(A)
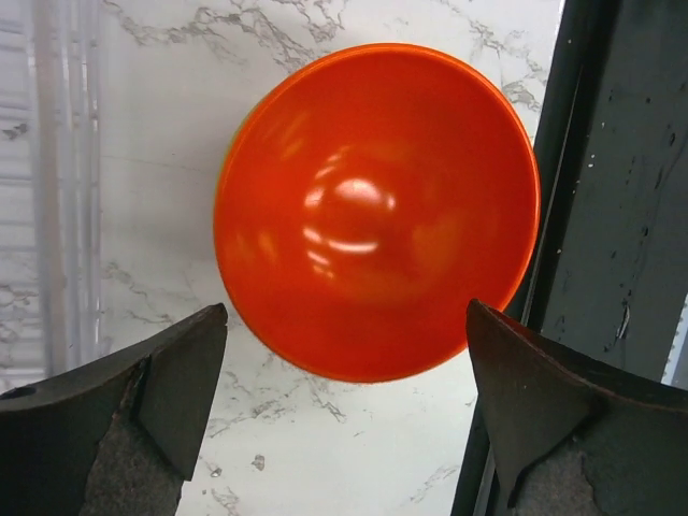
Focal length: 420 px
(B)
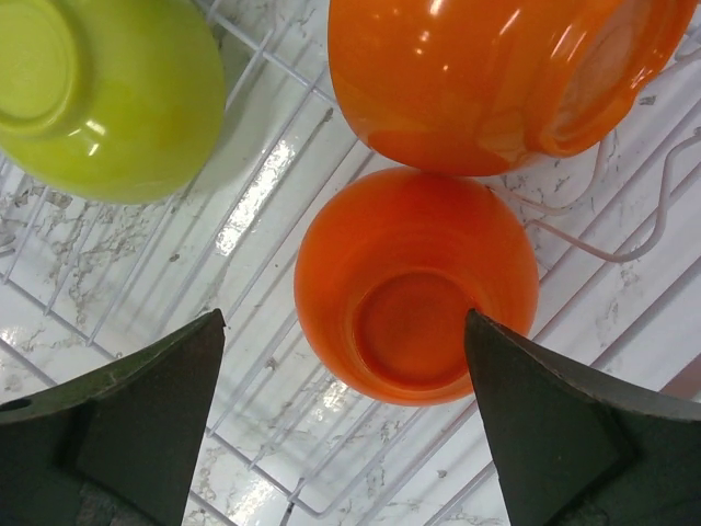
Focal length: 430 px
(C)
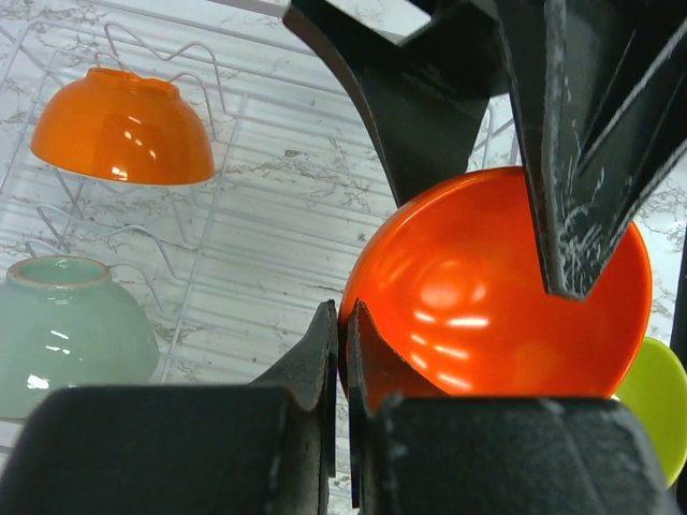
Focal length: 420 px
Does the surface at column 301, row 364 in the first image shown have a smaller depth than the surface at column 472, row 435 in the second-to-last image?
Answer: Yes.
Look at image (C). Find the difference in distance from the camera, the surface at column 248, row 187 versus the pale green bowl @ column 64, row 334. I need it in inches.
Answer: 5.6
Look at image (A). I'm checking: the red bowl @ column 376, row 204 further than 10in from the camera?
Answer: No.
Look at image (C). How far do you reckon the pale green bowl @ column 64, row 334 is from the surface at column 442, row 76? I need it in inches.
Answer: 9.5
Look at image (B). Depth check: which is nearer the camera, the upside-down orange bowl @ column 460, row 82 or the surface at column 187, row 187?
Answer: upside-down orange bowl @ column 460, row 82
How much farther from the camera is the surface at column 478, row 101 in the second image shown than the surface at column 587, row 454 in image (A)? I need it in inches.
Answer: 1.4
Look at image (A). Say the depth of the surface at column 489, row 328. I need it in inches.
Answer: 4.9
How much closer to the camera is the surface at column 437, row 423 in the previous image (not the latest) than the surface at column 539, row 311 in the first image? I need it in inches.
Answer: 1.5
